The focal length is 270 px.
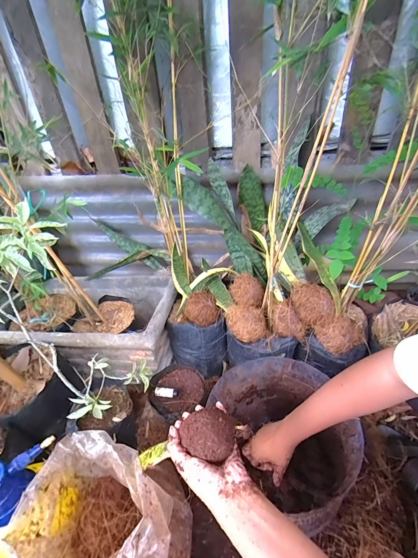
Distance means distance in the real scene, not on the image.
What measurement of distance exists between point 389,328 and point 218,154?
2.084 feet

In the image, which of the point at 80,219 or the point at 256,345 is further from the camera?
the point at 80,219

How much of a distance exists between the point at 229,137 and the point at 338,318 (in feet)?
1.734

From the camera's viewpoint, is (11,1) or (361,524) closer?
(361,524)

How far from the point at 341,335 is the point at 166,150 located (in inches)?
23.92

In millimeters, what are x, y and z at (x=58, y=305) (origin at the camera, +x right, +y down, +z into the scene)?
(-490, 87, 884)

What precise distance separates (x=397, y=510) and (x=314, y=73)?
858 mm

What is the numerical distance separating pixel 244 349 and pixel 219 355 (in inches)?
4.87

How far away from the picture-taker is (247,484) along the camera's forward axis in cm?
31.9

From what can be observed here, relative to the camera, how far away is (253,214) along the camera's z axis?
807 mm

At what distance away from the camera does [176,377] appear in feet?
2.246

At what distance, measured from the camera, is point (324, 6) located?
32.7 cm

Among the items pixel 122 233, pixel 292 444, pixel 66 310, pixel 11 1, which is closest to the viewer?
pixel 292 444

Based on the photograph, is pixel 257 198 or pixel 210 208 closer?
pixel 210 208

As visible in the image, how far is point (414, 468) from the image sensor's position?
0.548 metres

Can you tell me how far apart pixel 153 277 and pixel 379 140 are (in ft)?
2.419

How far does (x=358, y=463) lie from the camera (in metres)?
0.399

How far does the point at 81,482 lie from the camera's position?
465 millimetres

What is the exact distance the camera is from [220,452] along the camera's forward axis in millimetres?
345

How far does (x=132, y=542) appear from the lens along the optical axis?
35.3 centimetres

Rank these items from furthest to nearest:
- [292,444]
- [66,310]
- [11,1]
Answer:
[66,310] → [11,1] → [292,444]

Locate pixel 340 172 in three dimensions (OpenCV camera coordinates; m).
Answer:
(0.352, -0.285, 0.725)

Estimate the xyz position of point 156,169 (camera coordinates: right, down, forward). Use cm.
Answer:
(-12.5, -26.0, 64.7)
